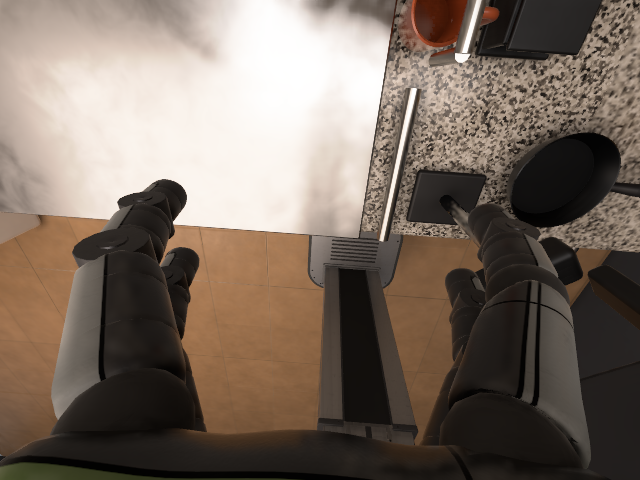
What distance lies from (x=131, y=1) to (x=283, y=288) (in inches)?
62.40

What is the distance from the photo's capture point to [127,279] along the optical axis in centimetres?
6.0

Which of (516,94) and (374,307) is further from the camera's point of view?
(374,307)

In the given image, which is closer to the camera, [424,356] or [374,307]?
[374,307]

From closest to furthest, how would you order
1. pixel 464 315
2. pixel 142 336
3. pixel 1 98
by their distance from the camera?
1. pixel 142 336
2. pixel 464 315
3. pixel 1 98

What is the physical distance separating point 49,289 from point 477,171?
267.0 cm

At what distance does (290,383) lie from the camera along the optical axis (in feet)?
7.73

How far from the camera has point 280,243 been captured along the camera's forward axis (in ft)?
5.36

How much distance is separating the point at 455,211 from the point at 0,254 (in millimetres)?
2683

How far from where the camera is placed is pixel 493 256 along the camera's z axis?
0.09 m

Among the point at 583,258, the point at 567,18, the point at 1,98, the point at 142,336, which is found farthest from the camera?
the point at 583,258

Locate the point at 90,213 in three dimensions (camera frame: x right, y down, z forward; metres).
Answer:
(-0.460, -0.053, 0.538)

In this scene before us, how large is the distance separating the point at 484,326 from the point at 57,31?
621 millimetres

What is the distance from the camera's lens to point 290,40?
0.38 meters

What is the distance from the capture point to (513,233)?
3.71 inches

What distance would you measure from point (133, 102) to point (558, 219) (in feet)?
2.47

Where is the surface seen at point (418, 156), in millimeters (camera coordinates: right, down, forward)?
(169, -144, 461)

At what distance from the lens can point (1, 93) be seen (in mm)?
434

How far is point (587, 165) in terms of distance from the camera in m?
0.45

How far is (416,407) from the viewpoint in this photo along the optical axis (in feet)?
8.08

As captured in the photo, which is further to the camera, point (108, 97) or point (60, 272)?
point (60, 272)

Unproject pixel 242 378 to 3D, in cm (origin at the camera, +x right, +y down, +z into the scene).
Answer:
(-67.9, 121.3, 235.0)

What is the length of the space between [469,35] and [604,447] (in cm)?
33.2
